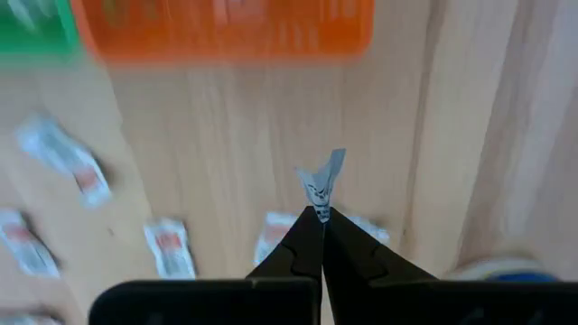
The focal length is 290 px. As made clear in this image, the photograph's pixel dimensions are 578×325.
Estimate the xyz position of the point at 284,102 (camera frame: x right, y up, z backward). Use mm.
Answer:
(-4, 38, -177)

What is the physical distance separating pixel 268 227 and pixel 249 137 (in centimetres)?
7.2

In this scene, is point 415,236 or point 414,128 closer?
point 414,128

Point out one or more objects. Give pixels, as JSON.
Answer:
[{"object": "small white packet", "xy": [326, 179]}]

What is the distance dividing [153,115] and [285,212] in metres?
0.110

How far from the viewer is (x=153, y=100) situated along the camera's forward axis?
0.177 meters

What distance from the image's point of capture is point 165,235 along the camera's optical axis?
0.222m

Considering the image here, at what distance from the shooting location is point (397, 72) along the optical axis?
168mm

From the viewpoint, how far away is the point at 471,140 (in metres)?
0.186

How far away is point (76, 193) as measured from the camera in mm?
208

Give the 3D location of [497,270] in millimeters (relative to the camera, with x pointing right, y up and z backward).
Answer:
(163, -83, -229)

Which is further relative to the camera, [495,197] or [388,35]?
[495,197]

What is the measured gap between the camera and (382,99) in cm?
17.5

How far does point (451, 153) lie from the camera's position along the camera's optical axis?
190mm

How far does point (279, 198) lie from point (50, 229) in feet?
0.591

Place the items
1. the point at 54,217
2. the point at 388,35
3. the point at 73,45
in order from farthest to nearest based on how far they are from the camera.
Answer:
the point at 54,217 > the point at 388,35 > the point at 73,45

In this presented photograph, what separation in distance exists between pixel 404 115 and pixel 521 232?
138 millimetres

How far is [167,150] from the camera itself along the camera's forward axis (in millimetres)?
192
